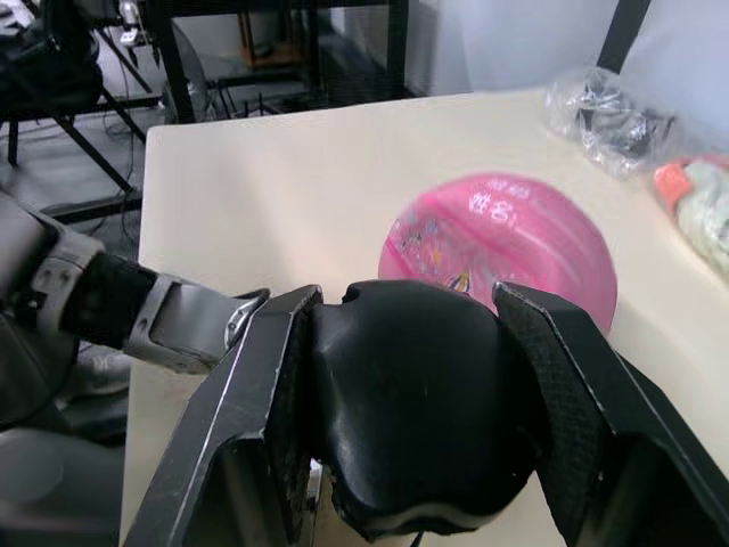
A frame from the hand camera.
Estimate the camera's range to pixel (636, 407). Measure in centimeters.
5.9 cm
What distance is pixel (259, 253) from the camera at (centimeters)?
49.6 cm
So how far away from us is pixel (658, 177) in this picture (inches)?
21.7 in
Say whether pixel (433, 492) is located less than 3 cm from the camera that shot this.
Nope
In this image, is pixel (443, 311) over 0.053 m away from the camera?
Yep
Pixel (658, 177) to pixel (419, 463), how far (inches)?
24.5 in
